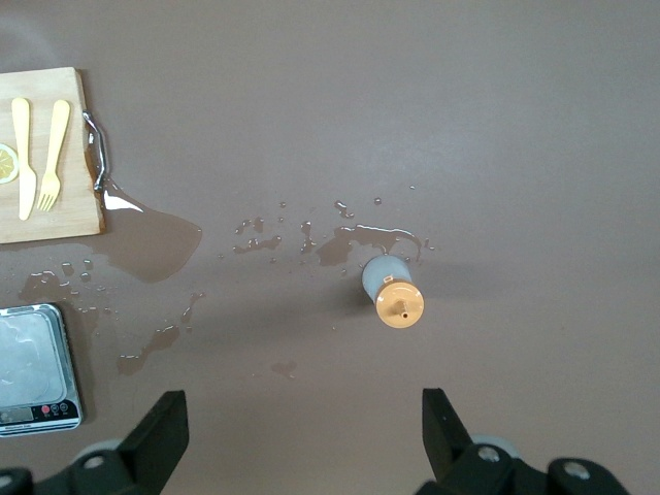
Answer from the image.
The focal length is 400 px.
### So is the bottle at (392, 291) left of the fingers, or right of them?
Right

### In the approach direction, what's the distance between the fingertips and the bottle at (392, 291)?
~278 millimeters

